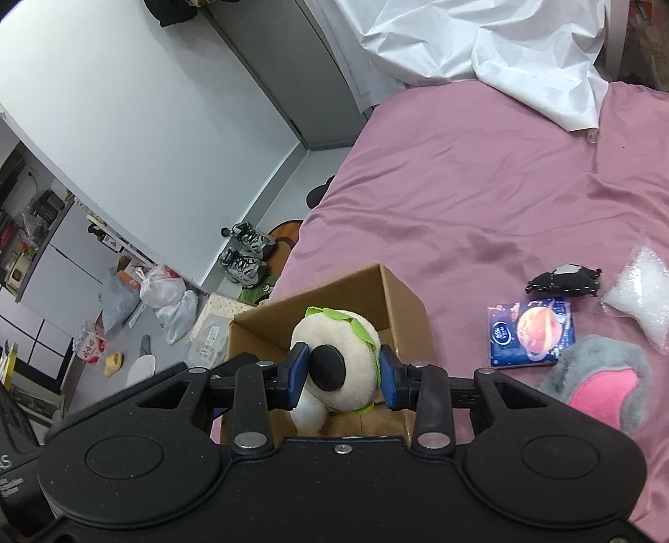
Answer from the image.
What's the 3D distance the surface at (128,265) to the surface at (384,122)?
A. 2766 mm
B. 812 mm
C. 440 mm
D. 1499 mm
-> D.
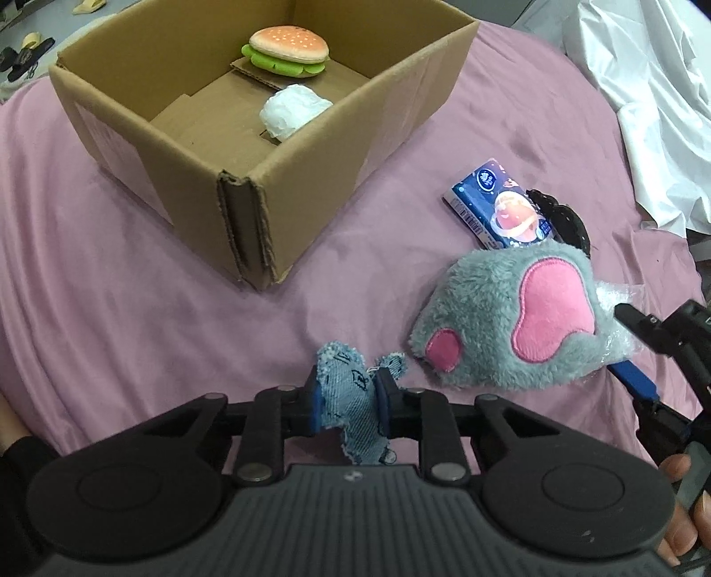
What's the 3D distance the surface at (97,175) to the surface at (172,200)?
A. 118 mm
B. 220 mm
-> A.
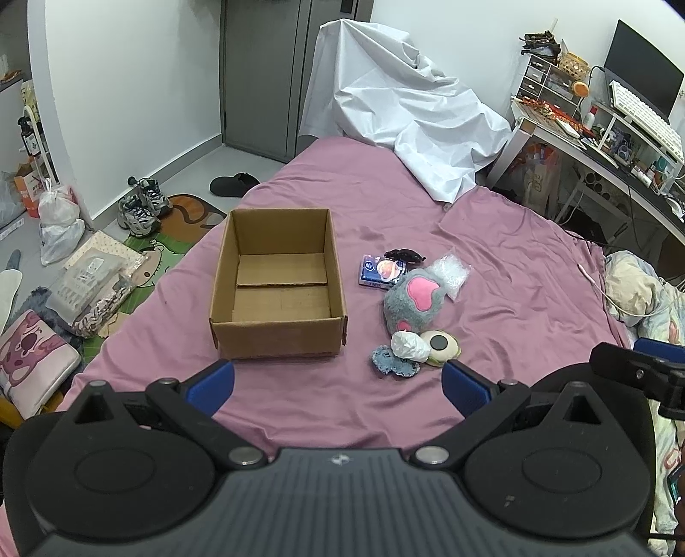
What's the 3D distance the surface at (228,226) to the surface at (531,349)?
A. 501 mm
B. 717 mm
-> A.
